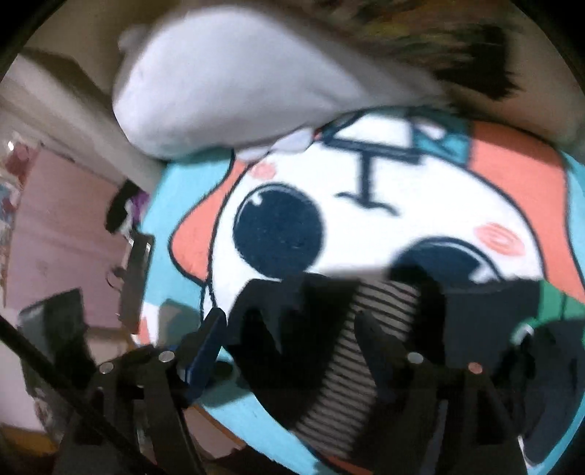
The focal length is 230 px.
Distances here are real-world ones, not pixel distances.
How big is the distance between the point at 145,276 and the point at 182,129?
0.22m

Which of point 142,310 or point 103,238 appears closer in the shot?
point 142,310

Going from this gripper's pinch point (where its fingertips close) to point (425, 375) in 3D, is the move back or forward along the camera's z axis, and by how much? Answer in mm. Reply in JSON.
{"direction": "back", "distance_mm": 70}

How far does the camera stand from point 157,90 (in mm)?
164

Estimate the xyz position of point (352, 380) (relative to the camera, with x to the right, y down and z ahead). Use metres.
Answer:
(0.040, 0.082, 0.122)

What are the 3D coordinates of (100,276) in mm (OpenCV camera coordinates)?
(-1515, 193, 1317)

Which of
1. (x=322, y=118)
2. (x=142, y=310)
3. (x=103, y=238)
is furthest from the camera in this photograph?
(x=103, y=238)

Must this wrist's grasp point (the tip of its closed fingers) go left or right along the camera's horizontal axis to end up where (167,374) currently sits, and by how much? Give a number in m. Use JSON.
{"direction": "left", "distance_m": 0.044}

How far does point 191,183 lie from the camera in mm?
296

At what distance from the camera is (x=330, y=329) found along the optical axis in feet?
0.46

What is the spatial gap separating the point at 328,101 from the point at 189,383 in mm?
233

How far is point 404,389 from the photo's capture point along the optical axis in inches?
2.23

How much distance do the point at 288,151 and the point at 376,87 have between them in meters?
0.12

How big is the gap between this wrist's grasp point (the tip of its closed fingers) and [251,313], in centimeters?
5.3

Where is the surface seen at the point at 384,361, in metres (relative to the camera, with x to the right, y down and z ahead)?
(0.034, 0.039, 0.068)

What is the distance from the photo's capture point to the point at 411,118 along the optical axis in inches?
6.80

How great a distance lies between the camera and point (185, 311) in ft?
0.77

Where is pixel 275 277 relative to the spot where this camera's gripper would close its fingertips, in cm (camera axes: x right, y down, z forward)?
(-1.3, -1.4, 6.7)

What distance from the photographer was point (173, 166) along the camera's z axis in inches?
13.34

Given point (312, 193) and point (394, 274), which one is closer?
point (394, 274)

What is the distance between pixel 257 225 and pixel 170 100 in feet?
0.56

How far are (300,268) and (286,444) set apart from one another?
167 mm

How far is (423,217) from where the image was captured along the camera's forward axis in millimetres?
154

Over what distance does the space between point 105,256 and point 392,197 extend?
1.93 m

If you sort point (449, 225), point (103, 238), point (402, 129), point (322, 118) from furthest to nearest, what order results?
point (103, 238), point (322, 118), point (402, 129), point (449, 225)

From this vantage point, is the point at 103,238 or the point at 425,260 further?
the point at 103,238

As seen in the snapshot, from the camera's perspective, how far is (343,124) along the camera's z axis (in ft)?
0.68
